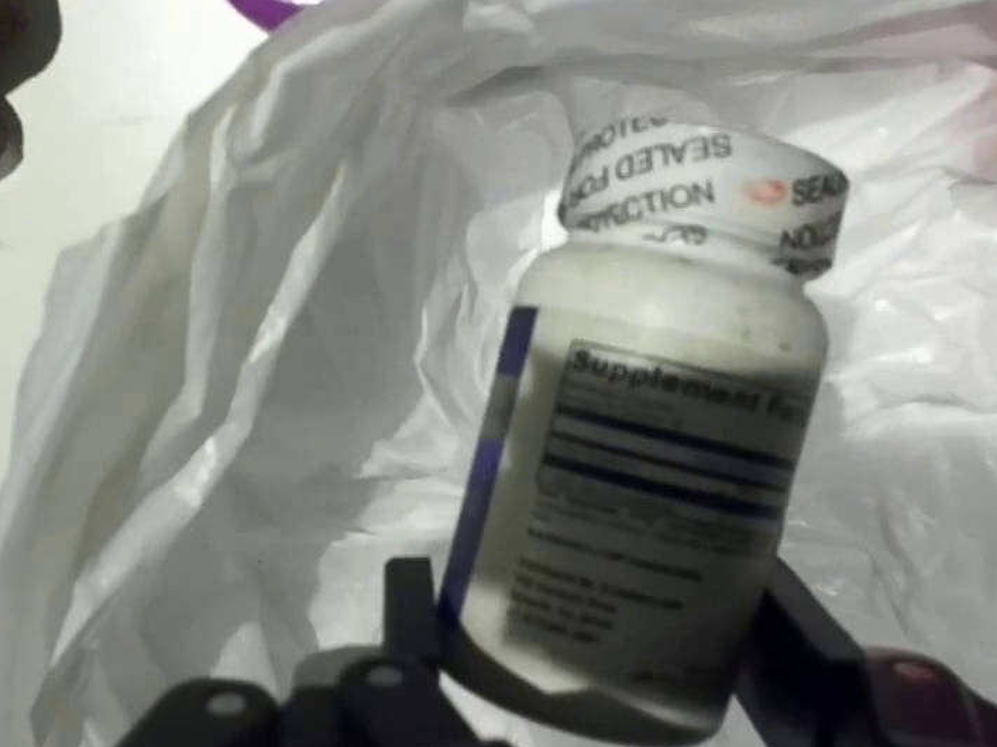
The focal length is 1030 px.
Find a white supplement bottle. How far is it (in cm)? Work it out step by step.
Pixel: (615, 544)
Edges: (568, 728), (720, 130)
Span in the image = √((720 − 568)² + (728 − 130)²) = 617 px
Physical span ≈ 8.6 cm
Depth = focal length × physical span / span in the image = 1030 × 8.6 / 617 = 14.4 cm
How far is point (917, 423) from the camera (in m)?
0.242
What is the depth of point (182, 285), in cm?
17.3
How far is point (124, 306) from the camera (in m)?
0.164
